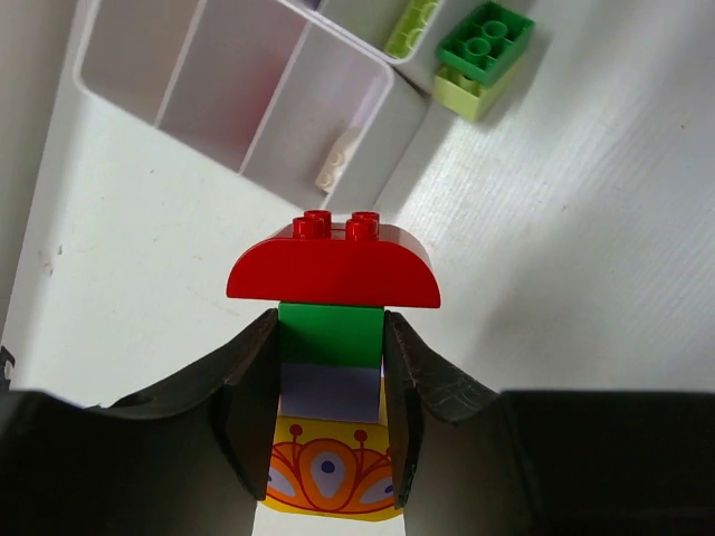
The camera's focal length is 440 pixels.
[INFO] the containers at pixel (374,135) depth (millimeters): 252
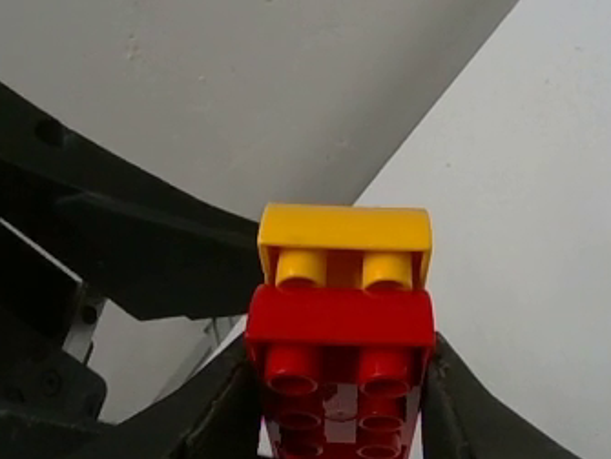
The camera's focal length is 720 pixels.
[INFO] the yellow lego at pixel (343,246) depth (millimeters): 128
